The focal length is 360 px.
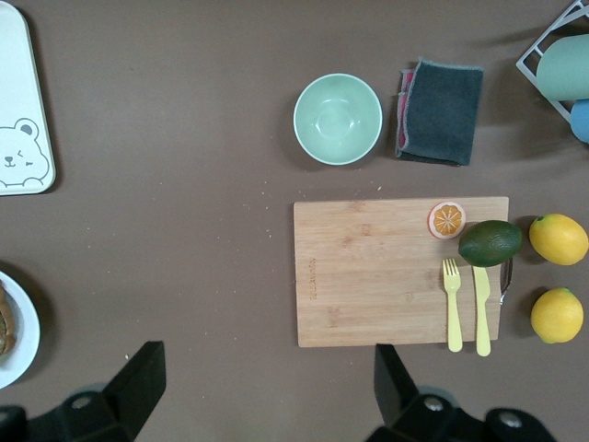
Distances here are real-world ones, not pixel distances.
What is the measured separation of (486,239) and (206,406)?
0.529 meters

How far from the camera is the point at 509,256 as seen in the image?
49.4 centimetres

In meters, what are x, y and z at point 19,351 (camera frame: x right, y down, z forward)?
(-0.452, 0.210, 0.575)

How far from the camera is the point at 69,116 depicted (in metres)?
0.529

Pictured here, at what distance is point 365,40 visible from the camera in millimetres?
512

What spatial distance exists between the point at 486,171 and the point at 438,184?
7.6 cm

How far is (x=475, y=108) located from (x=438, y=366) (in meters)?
0.421

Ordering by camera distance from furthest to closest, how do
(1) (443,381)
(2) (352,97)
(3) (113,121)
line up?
1. (1) (443,381)
2. (3) (113,121)
3. (2) (352,97)

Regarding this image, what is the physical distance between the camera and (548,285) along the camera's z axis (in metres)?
0.576

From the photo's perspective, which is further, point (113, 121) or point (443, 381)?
point (443, 381)

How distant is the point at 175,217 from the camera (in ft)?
1.825

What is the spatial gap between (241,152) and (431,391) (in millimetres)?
512

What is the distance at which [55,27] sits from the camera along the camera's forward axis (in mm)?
508

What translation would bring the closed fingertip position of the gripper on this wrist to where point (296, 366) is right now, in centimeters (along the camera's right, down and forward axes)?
(1.1, 18.4, 43.7)

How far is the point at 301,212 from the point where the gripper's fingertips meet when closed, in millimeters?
385

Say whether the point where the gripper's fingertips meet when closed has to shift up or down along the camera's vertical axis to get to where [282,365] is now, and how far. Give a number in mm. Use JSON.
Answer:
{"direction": "down", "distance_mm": 181}

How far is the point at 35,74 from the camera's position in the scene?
515 millimetres

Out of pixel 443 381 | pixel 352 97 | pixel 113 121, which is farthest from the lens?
pixel 443 381

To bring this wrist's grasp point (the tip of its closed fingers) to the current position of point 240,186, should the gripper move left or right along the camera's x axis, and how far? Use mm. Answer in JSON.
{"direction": "left", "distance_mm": 75}

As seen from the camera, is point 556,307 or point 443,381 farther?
point 443,381

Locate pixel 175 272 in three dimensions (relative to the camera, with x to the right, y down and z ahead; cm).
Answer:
(-19.5, 8.0, 57.2)

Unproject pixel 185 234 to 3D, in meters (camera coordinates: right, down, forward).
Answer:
(-0.175, 0.018, 0.561)

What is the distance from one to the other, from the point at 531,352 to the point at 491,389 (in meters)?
0.092

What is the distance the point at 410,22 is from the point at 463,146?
194 millimetres

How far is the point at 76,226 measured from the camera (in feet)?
1.833

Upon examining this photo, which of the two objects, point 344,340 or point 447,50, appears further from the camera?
point 344,340

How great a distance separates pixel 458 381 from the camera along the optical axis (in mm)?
606
